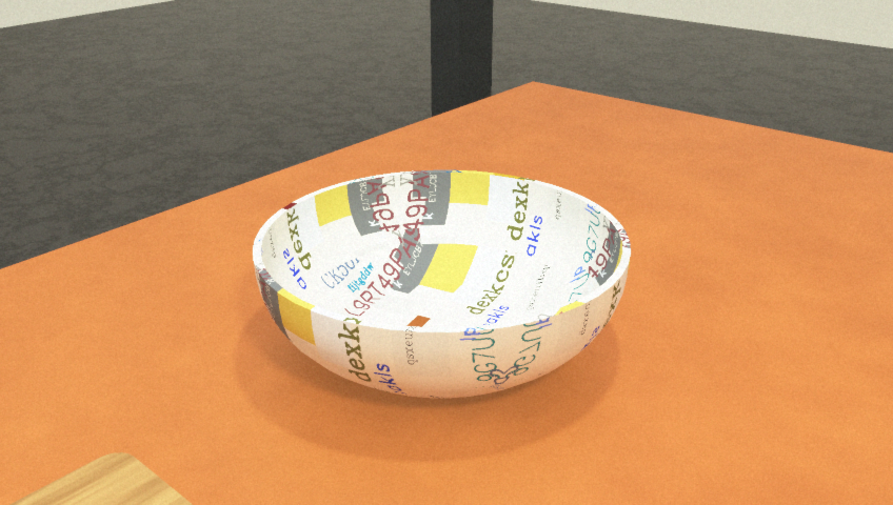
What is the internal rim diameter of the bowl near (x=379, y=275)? 173 mm
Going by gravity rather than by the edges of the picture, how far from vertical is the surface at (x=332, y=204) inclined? 5°
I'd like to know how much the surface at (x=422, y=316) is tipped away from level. 0°
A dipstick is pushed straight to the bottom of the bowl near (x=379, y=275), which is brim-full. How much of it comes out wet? 55 mm
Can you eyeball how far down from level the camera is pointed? 26°
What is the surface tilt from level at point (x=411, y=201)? 77°
